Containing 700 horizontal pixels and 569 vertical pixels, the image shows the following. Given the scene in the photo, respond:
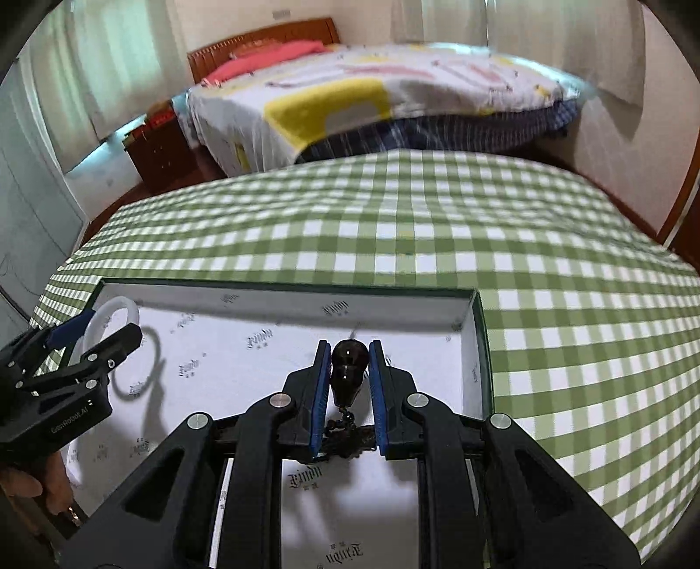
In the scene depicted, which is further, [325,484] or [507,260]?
[507,260]

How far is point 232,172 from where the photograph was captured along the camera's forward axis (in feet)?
2.616

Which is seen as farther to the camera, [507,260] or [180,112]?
[180,112]

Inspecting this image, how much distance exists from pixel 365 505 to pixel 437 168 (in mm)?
325

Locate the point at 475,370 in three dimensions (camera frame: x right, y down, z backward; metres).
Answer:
(0.059, 0.042, -0.112)

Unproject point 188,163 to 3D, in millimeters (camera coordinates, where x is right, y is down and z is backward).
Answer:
(-1232, -909, -1645)

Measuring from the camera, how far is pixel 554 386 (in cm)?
11.9

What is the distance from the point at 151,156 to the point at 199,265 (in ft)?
6.527

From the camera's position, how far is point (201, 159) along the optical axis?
175.4 centimetres

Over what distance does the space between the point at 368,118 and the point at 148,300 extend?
16.59 inches

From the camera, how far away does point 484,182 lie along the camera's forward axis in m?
0.269

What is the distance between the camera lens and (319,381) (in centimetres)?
9.1

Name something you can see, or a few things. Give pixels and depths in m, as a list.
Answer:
- dark gourd-shaped pendant [348,367]: 0.113 m

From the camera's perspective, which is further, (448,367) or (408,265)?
(408,265)

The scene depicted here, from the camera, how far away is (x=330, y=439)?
0.116 meters

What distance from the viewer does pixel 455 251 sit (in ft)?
0.595

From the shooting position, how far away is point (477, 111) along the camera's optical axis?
0.513m

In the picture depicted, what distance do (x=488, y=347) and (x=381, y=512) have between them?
0.097 m
